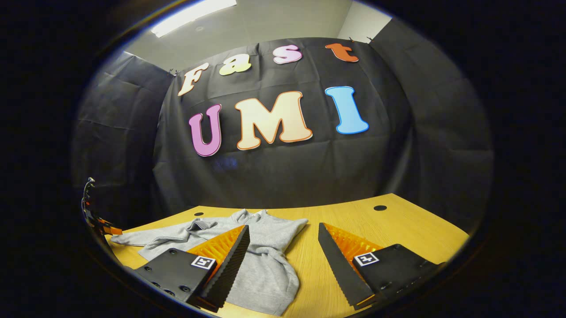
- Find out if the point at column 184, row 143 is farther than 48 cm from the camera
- yes
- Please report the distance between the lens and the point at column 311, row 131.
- approximately 64.3 cm
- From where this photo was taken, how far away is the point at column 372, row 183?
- approximately 59.4 cm
